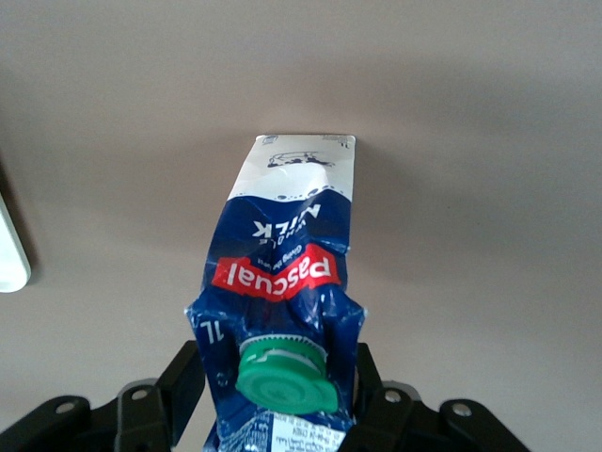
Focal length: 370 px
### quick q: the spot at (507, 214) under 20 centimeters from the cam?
nope

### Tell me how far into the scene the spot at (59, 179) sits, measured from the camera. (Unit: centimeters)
30.8 centimeters, roughly.

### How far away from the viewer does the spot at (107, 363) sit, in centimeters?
Roughly 44.3 centimeters from the viewpoint.

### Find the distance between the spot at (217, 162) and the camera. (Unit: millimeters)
Close to 290 millimeters.

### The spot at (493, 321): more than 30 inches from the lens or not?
nope

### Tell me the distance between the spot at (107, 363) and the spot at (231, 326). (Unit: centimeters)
Best guess: 40.7 centimeters.

